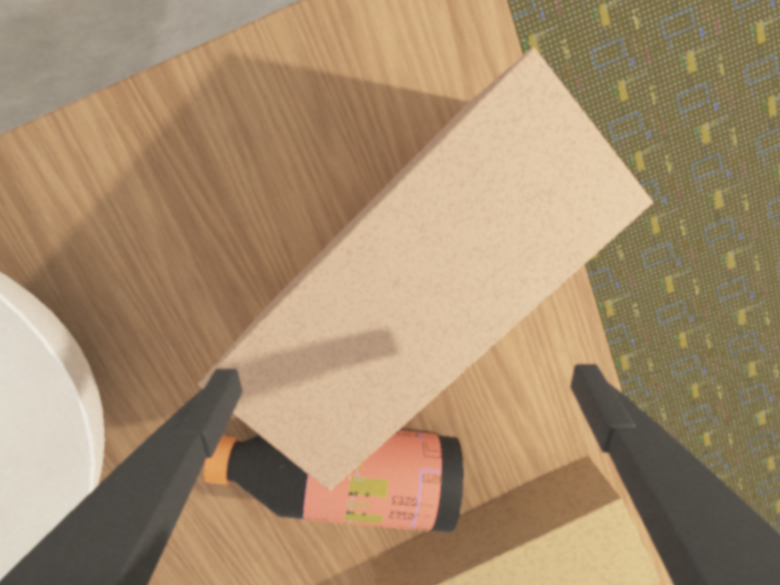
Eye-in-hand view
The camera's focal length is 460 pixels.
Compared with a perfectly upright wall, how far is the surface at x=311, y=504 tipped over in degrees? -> 83°
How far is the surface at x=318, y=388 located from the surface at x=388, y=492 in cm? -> 12.2 cm
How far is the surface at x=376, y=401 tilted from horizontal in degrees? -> 0°
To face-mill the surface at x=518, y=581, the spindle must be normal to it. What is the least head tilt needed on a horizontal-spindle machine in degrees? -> 90°
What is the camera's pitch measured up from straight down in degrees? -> 13°
